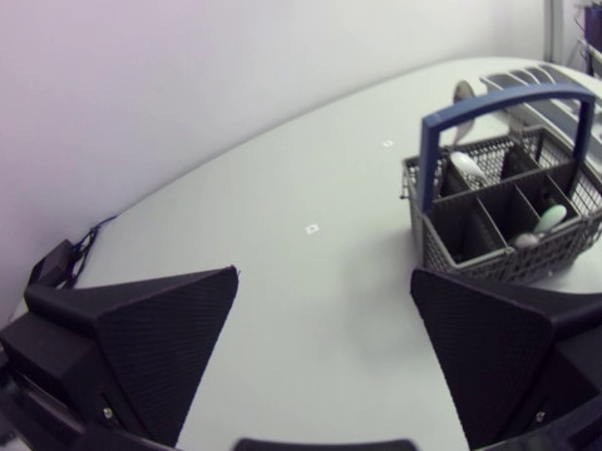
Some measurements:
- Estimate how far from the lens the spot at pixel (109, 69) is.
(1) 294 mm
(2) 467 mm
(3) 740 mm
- (2) 467 mm
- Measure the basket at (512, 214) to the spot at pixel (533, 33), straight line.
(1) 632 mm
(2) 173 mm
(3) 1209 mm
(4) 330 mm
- (3) 1209 mm
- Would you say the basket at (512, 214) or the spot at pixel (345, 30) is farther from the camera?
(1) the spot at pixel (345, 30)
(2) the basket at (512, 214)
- (1) the spot at pixel (345, 30)
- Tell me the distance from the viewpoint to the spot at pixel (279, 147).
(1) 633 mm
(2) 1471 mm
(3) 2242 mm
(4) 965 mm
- (1) 633 mm
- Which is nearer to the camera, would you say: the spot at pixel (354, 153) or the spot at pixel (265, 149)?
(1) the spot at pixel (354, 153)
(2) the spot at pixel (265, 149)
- (1) the spot at pixel (354, 153)
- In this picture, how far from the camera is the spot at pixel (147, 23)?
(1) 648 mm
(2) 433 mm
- (2) 433 mm
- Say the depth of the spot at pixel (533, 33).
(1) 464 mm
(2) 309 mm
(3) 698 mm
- (3) 698 mm
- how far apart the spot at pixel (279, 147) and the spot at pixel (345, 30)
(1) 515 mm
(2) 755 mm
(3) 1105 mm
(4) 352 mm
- (4) 352 mm
